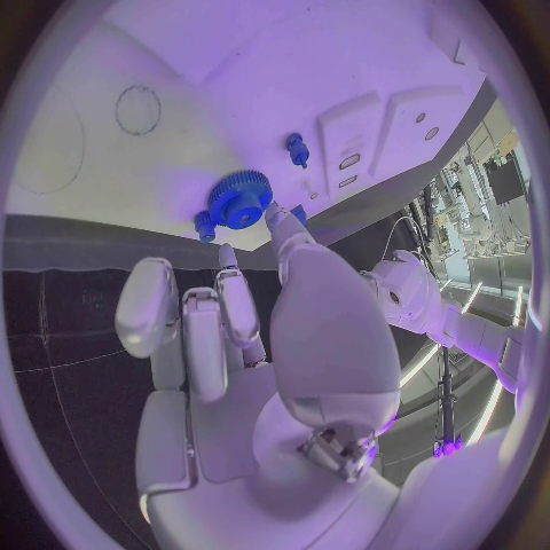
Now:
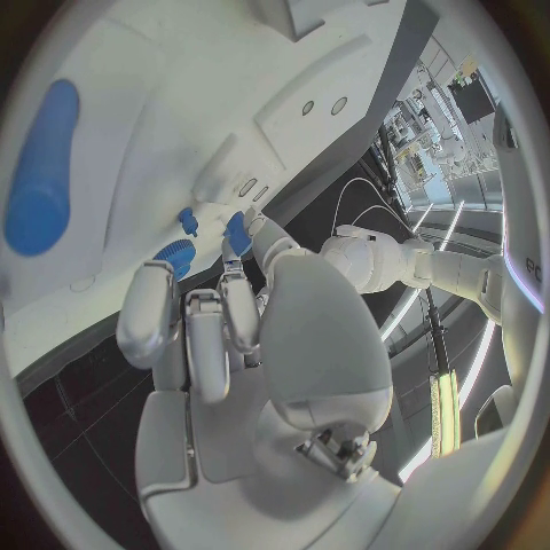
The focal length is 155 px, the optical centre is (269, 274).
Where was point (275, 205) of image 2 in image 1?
[335, 214]
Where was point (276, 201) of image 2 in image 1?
[339, 209]
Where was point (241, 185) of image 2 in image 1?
[348, 154]
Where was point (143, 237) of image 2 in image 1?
[247, 125]
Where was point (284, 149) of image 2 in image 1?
[387, 146]
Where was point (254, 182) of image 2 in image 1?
[354, 163]
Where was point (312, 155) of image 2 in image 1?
[389, 173]
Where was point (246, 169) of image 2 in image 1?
[361, 140]
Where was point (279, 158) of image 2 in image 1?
[377, 154]
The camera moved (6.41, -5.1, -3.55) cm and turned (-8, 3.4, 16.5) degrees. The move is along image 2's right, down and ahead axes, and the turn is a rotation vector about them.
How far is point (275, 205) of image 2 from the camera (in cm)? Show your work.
Same point in image 1: (335, 214)
Lens distortion: too large to triangulate
Estimated depth ≈ 30.6 cm
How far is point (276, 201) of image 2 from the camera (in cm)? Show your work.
Same point in image 1: (339, 209)
Lens distortion: too large to triangulate
Estimated depth ≈ 28.7 cm
